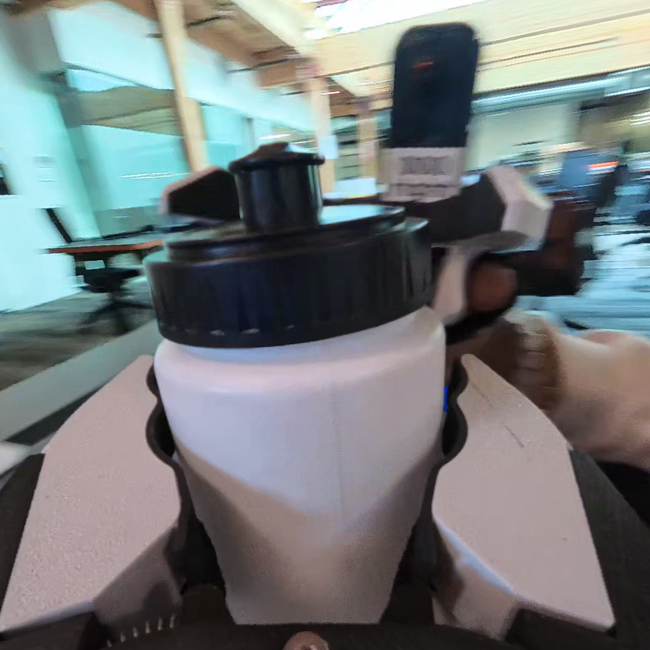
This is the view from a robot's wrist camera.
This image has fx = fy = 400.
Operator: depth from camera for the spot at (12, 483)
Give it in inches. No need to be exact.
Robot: 3
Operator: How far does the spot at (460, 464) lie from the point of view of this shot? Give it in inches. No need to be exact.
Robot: 3
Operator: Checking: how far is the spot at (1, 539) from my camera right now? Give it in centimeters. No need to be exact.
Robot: 6
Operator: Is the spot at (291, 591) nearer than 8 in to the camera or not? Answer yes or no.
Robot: Yes.
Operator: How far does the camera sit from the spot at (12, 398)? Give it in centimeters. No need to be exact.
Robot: 52
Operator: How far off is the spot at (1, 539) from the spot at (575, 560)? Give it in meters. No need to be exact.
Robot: 0.09
